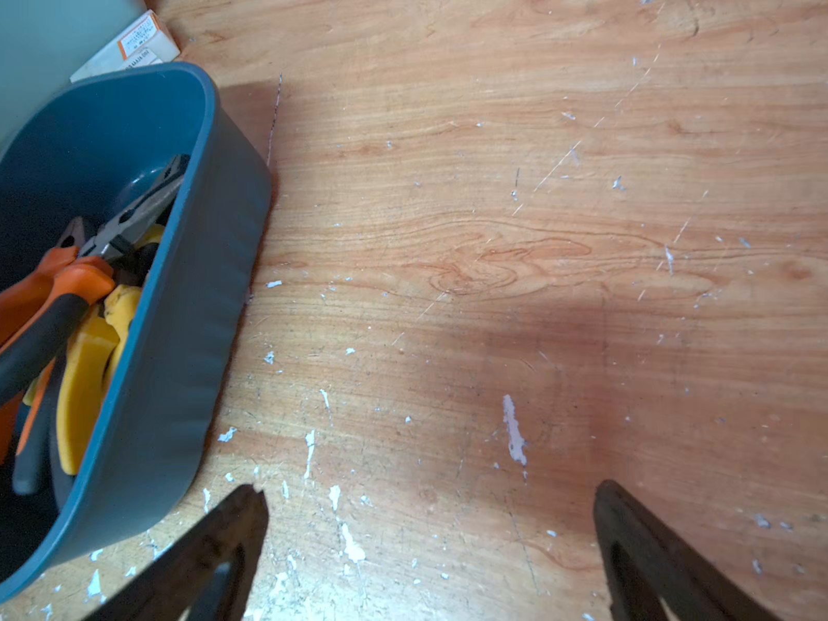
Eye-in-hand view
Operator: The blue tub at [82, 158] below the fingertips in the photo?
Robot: no
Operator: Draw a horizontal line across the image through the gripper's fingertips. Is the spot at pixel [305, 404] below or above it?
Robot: above
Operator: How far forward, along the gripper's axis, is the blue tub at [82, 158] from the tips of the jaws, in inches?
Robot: ~8.0 inches
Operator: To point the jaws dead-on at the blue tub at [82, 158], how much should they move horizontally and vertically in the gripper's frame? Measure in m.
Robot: 0.251 metres to the left, 0.063 metres up
